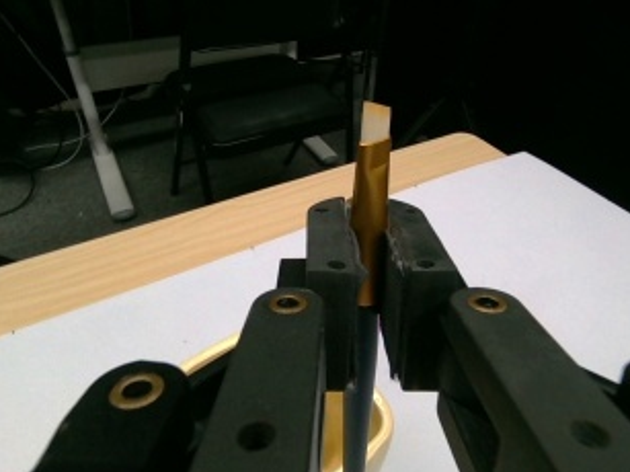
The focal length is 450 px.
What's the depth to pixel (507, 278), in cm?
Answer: 41.0
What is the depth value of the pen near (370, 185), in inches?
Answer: 3.8
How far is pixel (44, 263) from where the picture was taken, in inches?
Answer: 16.8
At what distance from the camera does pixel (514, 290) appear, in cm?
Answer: 39.9
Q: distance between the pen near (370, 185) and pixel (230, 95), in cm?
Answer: 113.4
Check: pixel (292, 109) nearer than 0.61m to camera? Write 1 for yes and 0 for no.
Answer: 0
